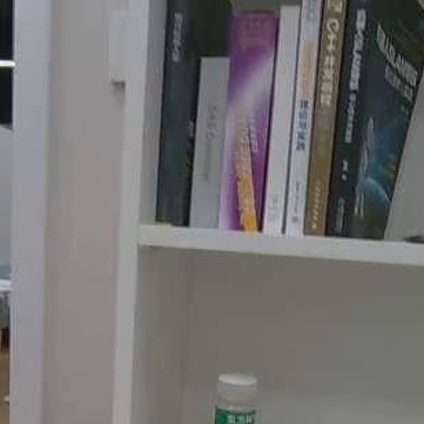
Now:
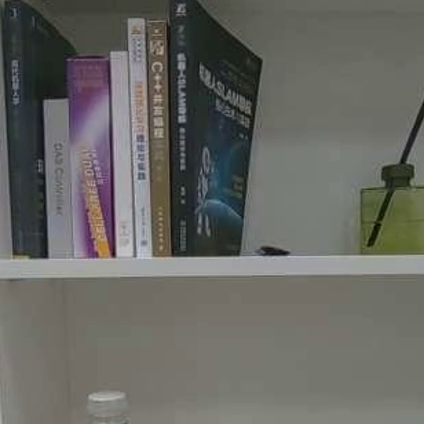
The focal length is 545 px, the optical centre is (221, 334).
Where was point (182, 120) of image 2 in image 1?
[354, 86]
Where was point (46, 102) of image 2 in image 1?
[204, 60]
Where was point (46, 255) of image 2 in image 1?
[188, 224]
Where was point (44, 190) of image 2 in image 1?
[192, 155]
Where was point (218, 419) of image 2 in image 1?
[336, 413]
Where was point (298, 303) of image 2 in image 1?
out of view
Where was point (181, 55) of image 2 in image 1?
[361, 13]
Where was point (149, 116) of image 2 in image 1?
[317, 80]
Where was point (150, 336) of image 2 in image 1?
[274, 318]
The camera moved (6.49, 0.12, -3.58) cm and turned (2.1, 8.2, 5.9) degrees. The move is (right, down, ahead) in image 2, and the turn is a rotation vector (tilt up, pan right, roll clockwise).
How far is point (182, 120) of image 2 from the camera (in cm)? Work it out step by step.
Match in image 1: (354, 86)
Lens distortion: small
Without the rotation = (354, 86) rotated by (-2.1, -8.2, -5.9) degrees = (248, 107)
Parallax in x = 248 − 182 = 66 px
Pixels from centre = 248 − 221 = 27 px
Depth = (focal length × move right − pixels from centre × move ahead) ÷ parallax = (545 × 6.49 − 27 × (-3.58)) ÷ 66 = (3537.05 − (-96.66)) ÷ 66 = 3633.71 ÷ 66 = 55.1 cm
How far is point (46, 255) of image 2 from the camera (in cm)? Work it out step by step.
Match in image 1: (188, 224)
Lens distortion: small
Without the rotation = (188, 224) rotated by (-2.1, -8.2, -5.9) degrees = (99, 251)
Parallax in x = 99 − 46 = 53 px
Pixels from centre = 99 − 221 = -122 px
Depth = (focal length × move right − pixels from centre × move ahead) ÷ parallax = (545 × 6.49 − (-122) × (-3.58)) ÷ 53 = (3537.05 − 436.76) ÷ 53 = 3100.29 ÷ 53 = 58.5 cm
